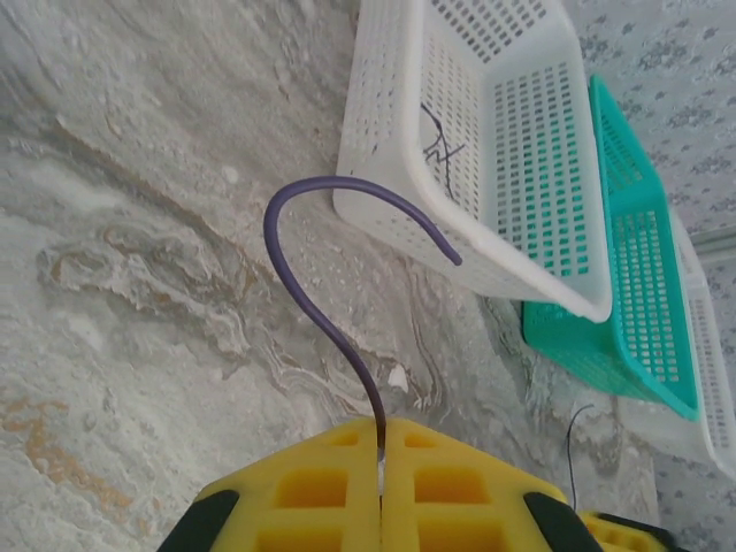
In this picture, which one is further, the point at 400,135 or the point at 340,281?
the point at 340,281

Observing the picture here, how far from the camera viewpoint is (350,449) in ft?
0.251

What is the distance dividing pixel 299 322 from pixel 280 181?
3.59 inches

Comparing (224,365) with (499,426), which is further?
(499,426)

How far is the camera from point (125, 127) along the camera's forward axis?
0.226 metres

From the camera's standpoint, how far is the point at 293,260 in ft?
0.928

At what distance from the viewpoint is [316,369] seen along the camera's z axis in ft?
0.909

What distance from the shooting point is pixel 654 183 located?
64.3cm

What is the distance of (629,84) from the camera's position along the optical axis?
0.568 meters

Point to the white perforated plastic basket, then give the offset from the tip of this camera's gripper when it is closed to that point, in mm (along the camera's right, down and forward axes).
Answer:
[385,171], offset (5, -90, 145)

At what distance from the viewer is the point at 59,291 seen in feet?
0.625

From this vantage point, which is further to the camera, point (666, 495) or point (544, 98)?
point (666, 495)

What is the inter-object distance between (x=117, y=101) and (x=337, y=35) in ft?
0.663

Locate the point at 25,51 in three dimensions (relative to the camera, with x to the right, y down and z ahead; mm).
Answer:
(-156, -101, 201)

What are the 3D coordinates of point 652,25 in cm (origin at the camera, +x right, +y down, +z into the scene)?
(31.3, -28.1, 50.0)

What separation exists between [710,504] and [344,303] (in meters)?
0.717

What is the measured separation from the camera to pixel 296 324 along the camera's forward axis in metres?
0.274

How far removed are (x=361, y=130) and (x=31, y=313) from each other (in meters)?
0.198
